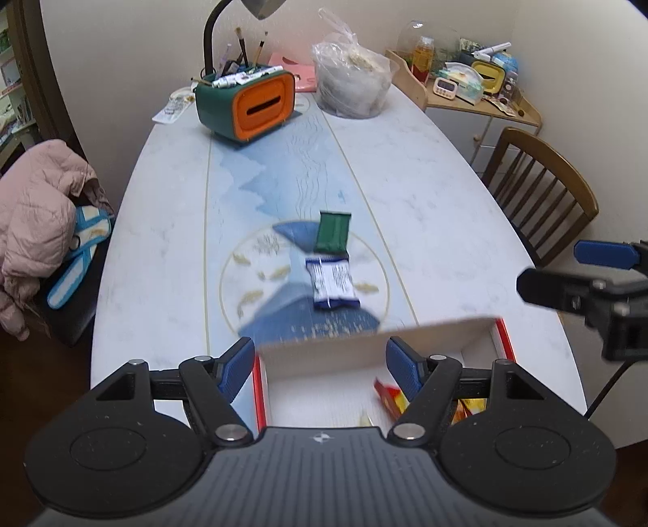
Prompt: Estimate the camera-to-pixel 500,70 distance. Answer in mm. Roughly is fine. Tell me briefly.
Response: The camera is separated from pixel 500,70 by 841 mm.

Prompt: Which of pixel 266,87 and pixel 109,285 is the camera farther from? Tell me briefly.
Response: Given pixel 266,87 and pixel 109,285, the farther one from the lens is pixel 266,87.

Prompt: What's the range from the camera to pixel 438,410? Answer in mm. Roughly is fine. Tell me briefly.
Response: The distance from the camera to pixel 438,410 is 67 mm.

